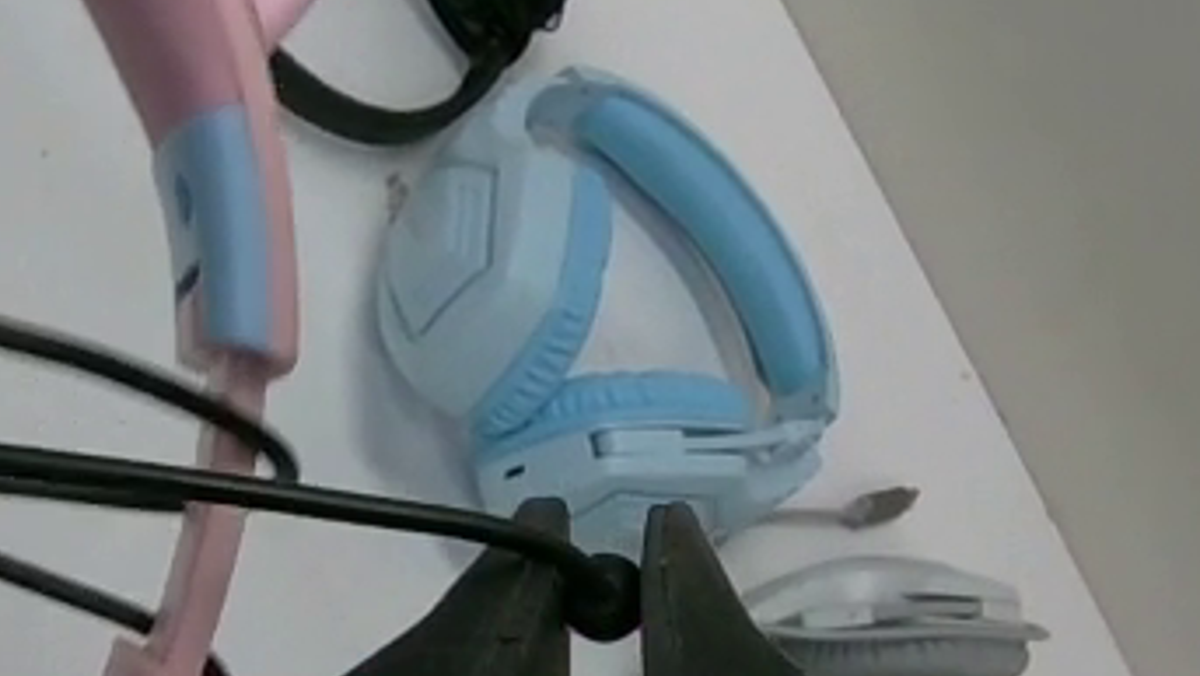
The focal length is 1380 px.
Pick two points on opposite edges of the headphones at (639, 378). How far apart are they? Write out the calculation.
Real span ≈ 17.8 cm
Opposite edges: (473, 119), (734, 526)
Span in pixels = √((734 - 473)² + (526 - 119)²) = 483 px
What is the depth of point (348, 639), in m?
0.476
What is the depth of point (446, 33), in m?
0.585
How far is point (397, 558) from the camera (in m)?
0.498
